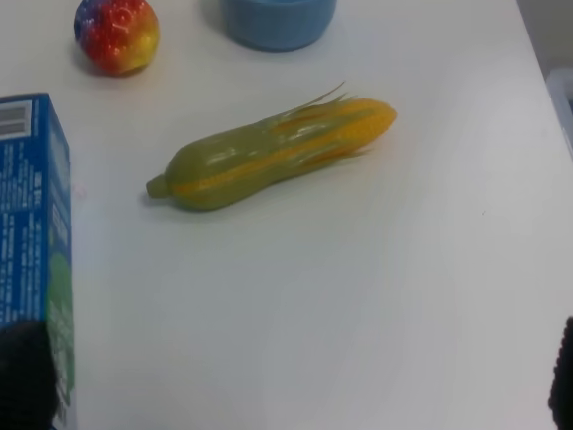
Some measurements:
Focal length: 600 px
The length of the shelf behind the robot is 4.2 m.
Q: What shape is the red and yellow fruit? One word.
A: Round
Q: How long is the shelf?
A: 4.2 m
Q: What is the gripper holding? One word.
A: Nothing
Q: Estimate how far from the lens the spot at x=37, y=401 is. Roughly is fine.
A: Roughly 4 in from the viewpoint.
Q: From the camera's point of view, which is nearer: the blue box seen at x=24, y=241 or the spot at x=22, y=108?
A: The blue box seen at x=24, y=241 is closer to the camera.
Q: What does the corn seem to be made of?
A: It seems to be made of plastic.
